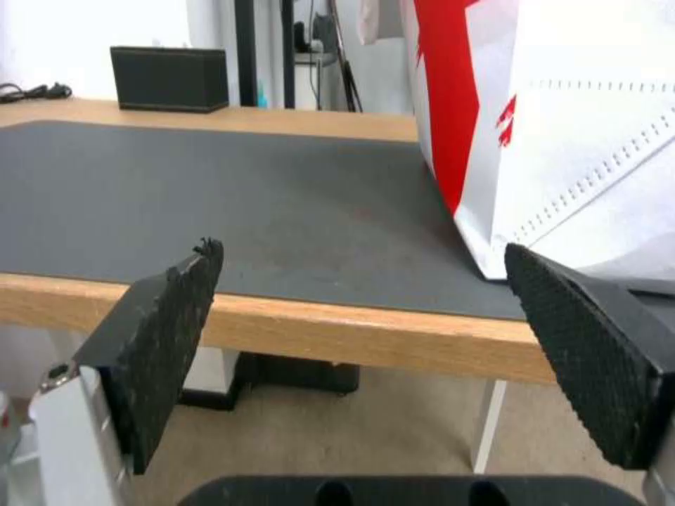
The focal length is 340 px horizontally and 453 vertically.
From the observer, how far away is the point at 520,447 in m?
1.062

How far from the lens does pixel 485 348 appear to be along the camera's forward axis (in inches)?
8.43

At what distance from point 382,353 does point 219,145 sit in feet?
1.322

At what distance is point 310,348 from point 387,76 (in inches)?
117.30

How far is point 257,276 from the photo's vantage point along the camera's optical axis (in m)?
0.250

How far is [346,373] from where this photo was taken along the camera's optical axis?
1198mm

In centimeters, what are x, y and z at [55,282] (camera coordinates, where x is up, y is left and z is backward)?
(-1.7, 20.1, -24.1)

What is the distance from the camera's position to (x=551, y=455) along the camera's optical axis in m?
1.045

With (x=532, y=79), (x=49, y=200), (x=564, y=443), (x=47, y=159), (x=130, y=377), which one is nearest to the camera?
(x=130, y=377)

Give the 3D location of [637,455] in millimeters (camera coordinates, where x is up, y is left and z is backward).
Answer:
(-35, -67, -77)

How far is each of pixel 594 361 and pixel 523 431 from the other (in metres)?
1.230

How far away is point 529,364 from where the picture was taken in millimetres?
214

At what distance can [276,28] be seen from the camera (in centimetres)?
144.5

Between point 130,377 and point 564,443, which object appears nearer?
point 130,377

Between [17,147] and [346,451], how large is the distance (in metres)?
0.945

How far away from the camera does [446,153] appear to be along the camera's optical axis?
255 millimetres

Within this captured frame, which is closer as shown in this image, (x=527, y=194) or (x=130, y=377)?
(x=130, y=377)

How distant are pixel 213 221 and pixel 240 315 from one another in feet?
0.383

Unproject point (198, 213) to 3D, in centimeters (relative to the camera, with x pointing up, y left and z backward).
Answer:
(2.6, 13.5, -32.9)

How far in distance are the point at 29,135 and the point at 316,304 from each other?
0.582m

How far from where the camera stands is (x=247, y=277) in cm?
25.0

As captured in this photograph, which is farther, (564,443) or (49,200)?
(564,443)

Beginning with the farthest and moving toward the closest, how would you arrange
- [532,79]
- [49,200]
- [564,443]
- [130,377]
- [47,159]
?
[564,443]
[47,159]
[49,200]
[532,79]
[130,377]
